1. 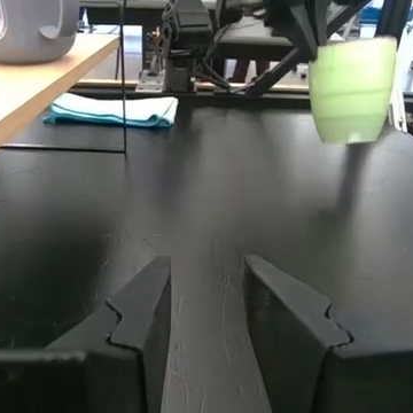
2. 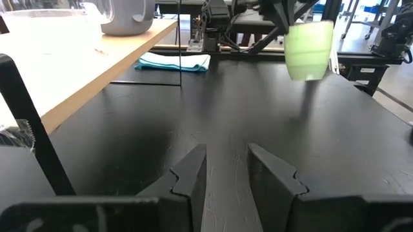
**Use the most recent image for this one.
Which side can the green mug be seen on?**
Right

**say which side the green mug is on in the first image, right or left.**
Right

